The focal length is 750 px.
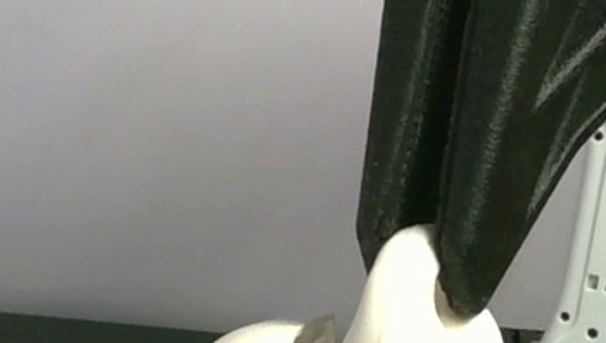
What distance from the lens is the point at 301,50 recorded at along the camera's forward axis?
728 mm

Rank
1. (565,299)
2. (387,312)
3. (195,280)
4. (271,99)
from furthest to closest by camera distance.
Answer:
(195,280), (271,99), (565,299), (387,312)

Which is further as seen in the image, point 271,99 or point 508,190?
point 271,99

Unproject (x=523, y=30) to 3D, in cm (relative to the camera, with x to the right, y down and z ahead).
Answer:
(2.3, -1.5, 7.6)

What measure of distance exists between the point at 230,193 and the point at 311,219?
0.286 ft

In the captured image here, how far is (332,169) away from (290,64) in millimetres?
112

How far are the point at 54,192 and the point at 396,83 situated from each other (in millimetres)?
781

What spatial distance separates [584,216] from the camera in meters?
0.429

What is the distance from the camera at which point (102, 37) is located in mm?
759

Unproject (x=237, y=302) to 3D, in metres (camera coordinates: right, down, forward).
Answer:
(-0.068, 0.139, 0.813)

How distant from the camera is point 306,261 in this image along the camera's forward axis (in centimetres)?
78.7

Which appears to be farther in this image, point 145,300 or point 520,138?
point 145,300

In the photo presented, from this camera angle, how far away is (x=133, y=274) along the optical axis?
32.49 inches

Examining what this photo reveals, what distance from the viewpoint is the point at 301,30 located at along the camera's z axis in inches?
28.42

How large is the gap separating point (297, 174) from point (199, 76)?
137mm

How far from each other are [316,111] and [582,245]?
36.3 centimetres

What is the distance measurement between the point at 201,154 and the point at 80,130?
12.7cm

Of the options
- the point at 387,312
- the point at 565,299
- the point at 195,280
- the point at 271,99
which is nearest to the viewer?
the point at 387,312

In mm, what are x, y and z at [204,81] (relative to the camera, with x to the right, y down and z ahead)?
(-95, -89, 754)

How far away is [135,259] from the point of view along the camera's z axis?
82.1 cm

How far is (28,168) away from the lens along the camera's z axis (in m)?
0.814

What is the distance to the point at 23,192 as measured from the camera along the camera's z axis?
0.823 m

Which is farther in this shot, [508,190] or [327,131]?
[327,131]
